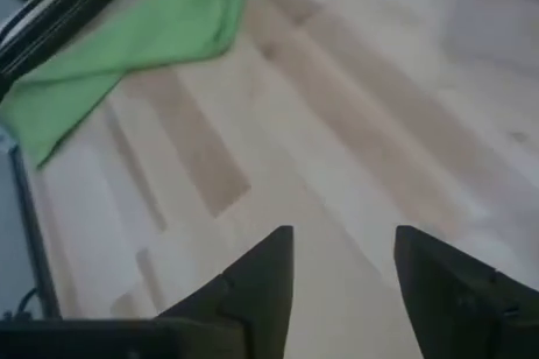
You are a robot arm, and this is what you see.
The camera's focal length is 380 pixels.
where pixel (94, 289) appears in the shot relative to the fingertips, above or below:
Below.
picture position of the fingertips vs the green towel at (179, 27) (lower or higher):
Lower.
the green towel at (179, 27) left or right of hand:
Left.
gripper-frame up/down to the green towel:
Up: 6.1 cm.
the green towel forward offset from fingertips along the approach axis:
40.2 cm.
